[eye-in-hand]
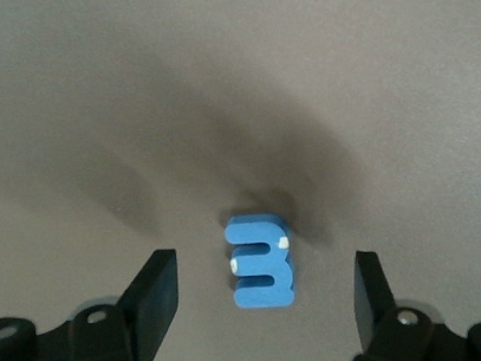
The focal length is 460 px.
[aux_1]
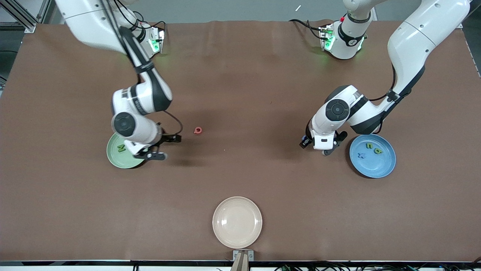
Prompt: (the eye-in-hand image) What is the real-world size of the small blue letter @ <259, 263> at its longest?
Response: 3.7 centimetres

